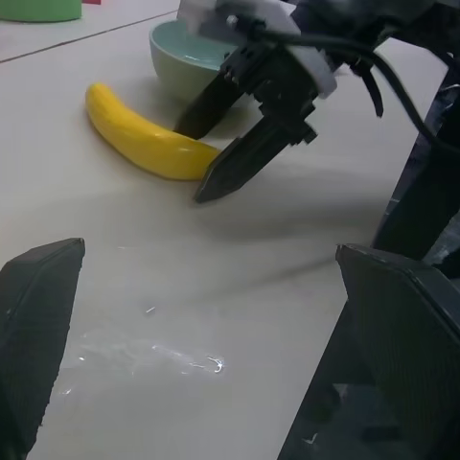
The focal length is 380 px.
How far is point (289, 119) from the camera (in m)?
0.224
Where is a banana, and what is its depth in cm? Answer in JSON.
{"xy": [163, 152], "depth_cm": 26.5}
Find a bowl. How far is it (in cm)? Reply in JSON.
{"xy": [187, 67], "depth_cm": 30.5}
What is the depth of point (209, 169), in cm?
25.1
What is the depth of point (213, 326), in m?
0.206
